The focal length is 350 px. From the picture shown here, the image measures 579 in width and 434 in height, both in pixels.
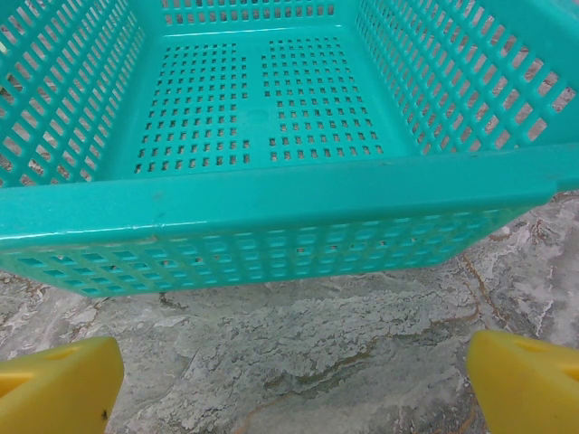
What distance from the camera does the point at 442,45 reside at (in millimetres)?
204

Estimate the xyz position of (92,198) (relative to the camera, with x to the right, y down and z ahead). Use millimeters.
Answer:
(-43, -4, 77)

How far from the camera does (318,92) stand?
0.28 metres

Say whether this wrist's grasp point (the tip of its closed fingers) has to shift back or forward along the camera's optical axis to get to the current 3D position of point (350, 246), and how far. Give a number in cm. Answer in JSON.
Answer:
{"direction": "forward", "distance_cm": 3.9}

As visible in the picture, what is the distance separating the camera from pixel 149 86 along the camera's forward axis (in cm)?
29.2

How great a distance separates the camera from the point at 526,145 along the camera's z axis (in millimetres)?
145

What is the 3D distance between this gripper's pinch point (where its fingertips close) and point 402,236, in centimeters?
6.0

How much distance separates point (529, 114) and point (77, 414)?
182mm

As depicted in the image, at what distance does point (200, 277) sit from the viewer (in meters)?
0.15

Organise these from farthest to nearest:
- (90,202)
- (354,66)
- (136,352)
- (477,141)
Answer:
1. (354,66)
2. (477,141)
3. (136,352)
4. (90,202)

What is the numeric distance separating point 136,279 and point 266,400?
2.93 inches

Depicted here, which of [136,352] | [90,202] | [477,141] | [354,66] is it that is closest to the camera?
[90,202]

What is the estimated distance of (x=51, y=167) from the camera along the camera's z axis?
178 mm

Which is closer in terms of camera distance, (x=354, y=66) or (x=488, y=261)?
(x=488, y=261)

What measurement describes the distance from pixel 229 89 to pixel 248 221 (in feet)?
0.79

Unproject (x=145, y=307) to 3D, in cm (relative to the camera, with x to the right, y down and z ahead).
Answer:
(-7.2, 4.5, 17.4)

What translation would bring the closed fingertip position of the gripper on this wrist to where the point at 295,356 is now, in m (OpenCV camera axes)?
(0.001, 0.027, 0.065)

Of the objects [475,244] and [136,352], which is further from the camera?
[475,244]

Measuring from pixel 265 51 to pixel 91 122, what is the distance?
178mm

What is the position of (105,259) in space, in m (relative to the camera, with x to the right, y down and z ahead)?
(-0.062, 0.014, 0.117)

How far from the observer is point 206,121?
0.26 m

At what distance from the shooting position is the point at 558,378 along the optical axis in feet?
0.21

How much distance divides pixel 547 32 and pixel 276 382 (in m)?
0.18

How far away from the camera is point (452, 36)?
0.650ft

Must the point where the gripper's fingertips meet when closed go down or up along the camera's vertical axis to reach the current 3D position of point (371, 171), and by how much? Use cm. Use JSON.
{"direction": "up", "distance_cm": 4.6}

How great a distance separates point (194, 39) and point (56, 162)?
8.63 inches
